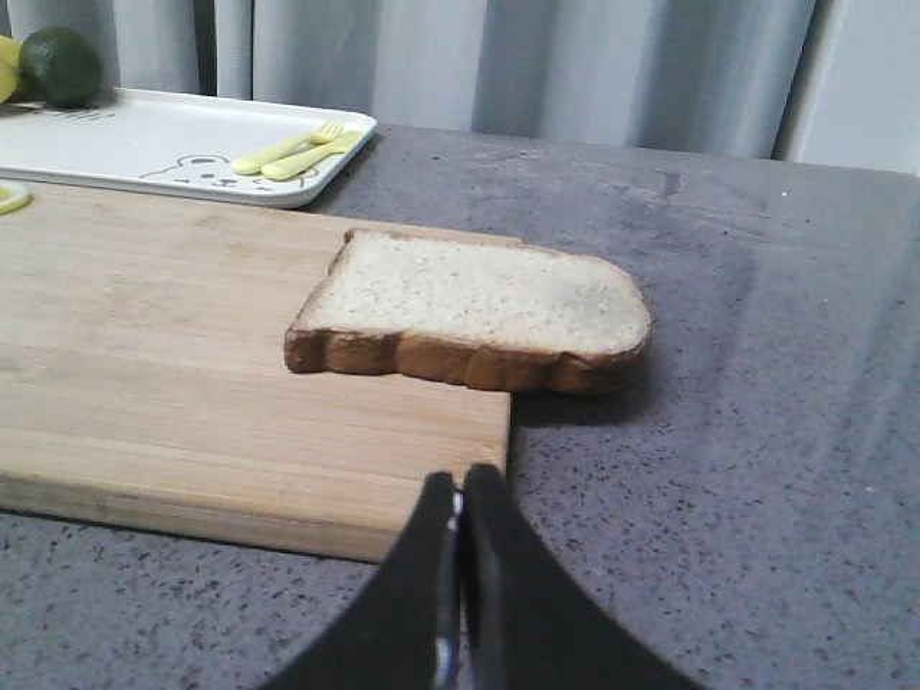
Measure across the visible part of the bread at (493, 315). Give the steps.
Real size: about 13.6 cm
Endpoints: (308, 299), (650, 329)
Size in the image = sqrt((650 - 308)^2 + (329 - 299)^2) = 343 px
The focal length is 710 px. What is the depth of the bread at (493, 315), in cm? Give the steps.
Depth = focal length * real size / size in the image = 710 * 13.6 / 343 = 28.2 cm
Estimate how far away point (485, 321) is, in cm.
27.7
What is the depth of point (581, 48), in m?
0.70
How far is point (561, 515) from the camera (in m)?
0.23
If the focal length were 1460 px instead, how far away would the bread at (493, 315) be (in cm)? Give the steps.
Depth = focal length * real size / size in the image = 1460 * 13.6 / 343 = 57.9 cm
